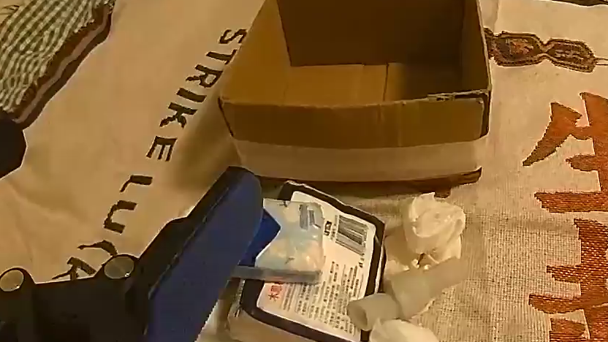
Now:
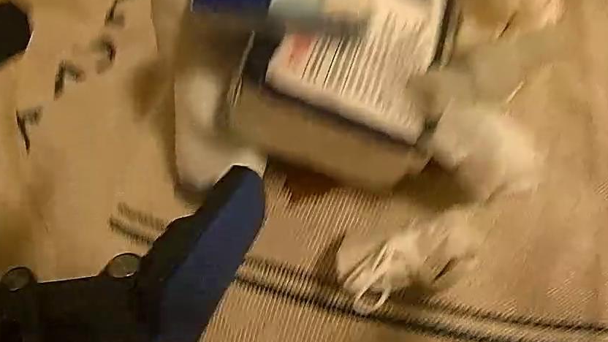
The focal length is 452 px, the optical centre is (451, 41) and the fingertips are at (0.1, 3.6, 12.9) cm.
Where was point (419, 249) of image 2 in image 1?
out of view
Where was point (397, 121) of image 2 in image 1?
[344, 331]
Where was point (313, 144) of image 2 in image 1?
out of view
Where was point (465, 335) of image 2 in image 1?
out of view
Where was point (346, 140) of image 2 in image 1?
out of view
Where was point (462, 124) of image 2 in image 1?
[388, 332]
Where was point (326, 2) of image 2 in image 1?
[292, 261]
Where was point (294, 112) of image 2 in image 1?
[274, 326]
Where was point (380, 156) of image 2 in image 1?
out of view
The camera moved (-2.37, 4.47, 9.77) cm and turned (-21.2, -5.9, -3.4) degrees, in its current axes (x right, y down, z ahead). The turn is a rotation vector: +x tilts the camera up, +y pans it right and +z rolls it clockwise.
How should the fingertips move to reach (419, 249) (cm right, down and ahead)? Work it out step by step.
Match in image 1: out of view, so can't triangulate
Depth ≈ 16.5 cm
Right of the camera ≈ -1.3 cm
Down from the camera ≈ 8.2 cm
Offset = (right, down, depth) − fingertips = (-1.3, 8.2, 16.5) − (0.1, 3.6, 12.9) = (-1.4, 4.6, 3.6) cm
Would the fingertips close on that exact spot? no
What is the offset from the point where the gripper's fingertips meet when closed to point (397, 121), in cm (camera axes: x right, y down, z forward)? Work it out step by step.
Match in image 1: (344, 331)
Lens distortion: too large to triangulate
Depth ≈ 17.5 cm
Right of the camera = (x − centre x) × depth ÷ focal length = (397 − 451) × 17.5 ÷ 452 = -2.1 cm
Down from the camera = (y − centre y) × depth ÷ focal length = (121 − 41) × 17.5 ÷ 452 = 3.1 cm
Offset = (right, down, depth) − fingertips = (-2.1, 3.1, 17.5) − (0.1, 3.6, 12.9) = (-2.2, -0.5, 4.6) cm
Would the fingertips close on that exact spot? no
